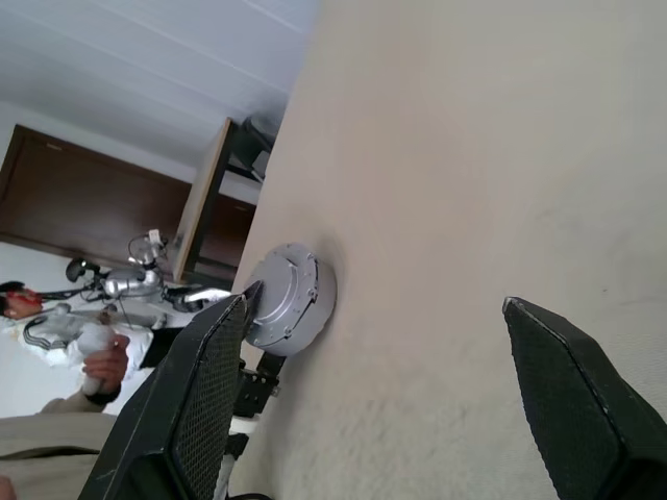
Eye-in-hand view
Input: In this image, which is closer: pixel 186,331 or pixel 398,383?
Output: pixel 186,331
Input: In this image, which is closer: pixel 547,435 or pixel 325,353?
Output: pixel 547,435
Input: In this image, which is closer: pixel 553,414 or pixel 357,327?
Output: pixel 553,414
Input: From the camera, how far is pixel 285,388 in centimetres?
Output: 34.8
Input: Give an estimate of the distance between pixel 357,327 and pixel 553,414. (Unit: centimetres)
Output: 20.1
